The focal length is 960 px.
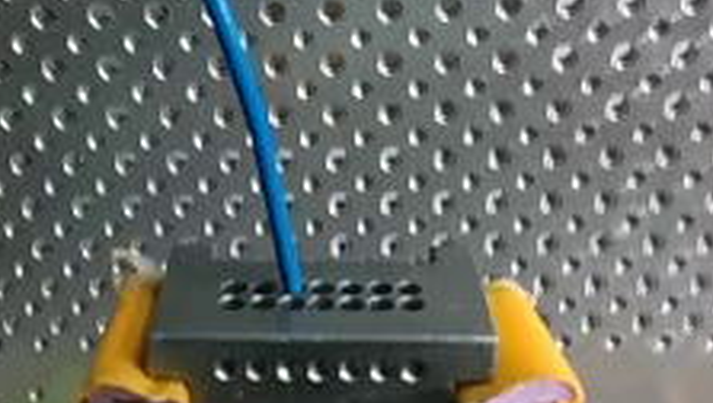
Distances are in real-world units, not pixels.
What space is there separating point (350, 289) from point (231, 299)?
0.015 meters

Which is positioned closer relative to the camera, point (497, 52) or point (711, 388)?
point (497, 52)

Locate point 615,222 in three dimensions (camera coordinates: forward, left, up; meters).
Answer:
(0.373, -0.098, -0.008)

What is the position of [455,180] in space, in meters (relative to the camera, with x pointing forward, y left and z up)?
(0.363, -0.037, 0.008)

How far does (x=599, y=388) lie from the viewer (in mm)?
420

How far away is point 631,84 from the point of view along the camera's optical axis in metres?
0.341

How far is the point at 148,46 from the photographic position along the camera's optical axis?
1.097 ft

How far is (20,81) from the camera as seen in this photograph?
342 millimetres

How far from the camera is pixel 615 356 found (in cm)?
41.0

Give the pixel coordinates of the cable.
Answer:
(228,27)

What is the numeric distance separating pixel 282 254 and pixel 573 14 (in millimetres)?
232

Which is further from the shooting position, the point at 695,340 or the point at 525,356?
the point at 695,340

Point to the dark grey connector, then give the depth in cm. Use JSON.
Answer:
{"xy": [324, 321], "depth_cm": 11.4}

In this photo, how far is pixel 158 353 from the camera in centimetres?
11.2

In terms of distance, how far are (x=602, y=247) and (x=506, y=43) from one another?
98 millimetres

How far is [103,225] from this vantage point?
376 millimetres

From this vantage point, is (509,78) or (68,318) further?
(68,318)

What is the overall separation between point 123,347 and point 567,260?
11.46 inches

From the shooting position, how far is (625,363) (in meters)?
0.412
